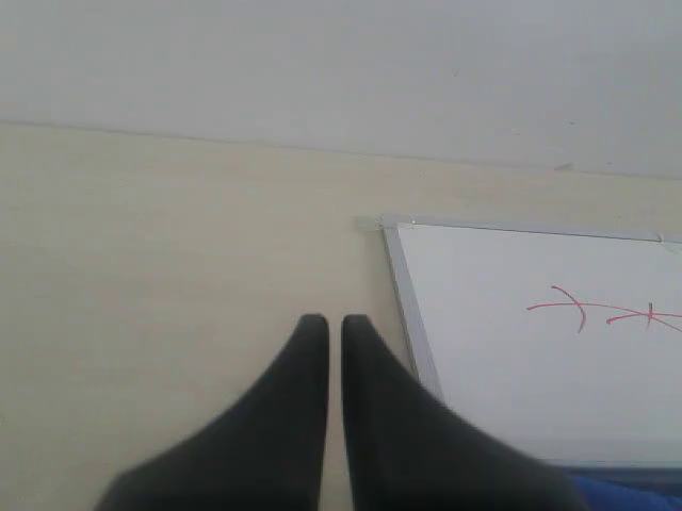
Which is farther away in this picture, pixel (480, 132) or pixel (124, 336)? Tell me briefly. It's pixel (480, 132).
Find the depth of pixel (227, 232). Tell me briefly. Approximately 49.0cm.
Camera-to-pixel (113, 251) range? Tell me briefly. Maybe 45.0cm.
How far back from the lens is pixel (101, 92)? Tell me briefly. Estimated at 63.6cm.
